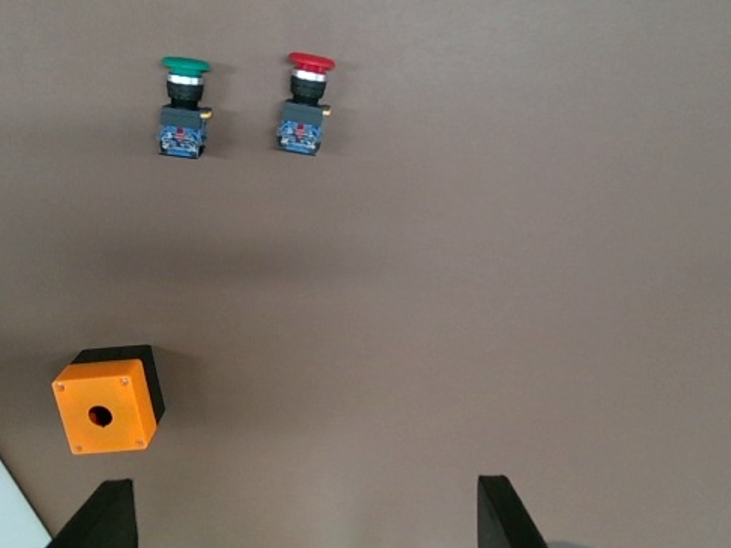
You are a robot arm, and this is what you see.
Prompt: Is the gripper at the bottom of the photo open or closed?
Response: Open

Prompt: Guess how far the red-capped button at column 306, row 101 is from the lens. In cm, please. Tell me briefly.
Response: I'd estimate 48.0 cm.

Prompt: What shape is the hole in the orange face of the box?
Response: The hole is round.

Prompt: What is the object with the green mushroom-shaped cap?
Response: A push button switch

